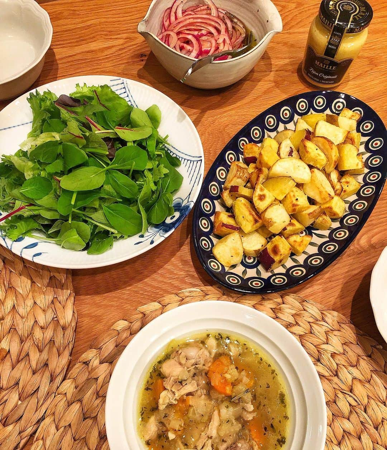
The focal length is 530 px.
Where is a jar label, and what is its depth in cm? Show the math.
Pixel: (324, 68)
Opposite edges: (304, 63), (344, 73)
Apparent size = sqrt((344 - 304)^2 + (73 - 63)^2) = 41 px
Physical size: about 5.6 cm
Distance = focal length * physical size / apparent size = 530 * 5.6 / 41 = 72.4 cm
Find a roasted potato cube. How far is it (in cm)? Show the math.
Pixel: (291, 169)
Opposite edges: (271, 167), (311, 173)
Apparent size = sqrt((311 - 271)^2 + (173 - 167)^2) = 40 px
Physical size: about 4.8 cm
Distance = focal length * physical size / apparent size = 530 * 4.8 / 40 = 63.6 cm
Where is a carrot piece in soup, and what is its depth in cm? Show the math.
Pixel: (220, 375)
Opposite edges: (218, 357), (222, 393)
Apparent size = sqrt((222 - 218)^2 + (393 - 357)^2) = 36 px
Physical size: about 4.0 cm
Distance = focal length * physical size / apparent size = 530 * 4.0 / 36 = 58.9 cm
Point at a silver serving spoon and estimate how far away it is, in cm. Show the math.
Pixel: (216, 55)
Opposite edges: (180, 80), (252, 40)
Apparent size = sqrt((252 - 180)^2 + (80 - 40)^2) = 82 px
Physical size: about 10.4 cm
Distance = focal length * physical size / apparent size = 530 * 10.4 / 82 = 67.2 cm
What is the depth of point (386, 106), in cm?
74.8
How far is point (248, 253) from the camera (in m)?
0.631
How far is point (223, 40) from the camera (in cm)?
71.6
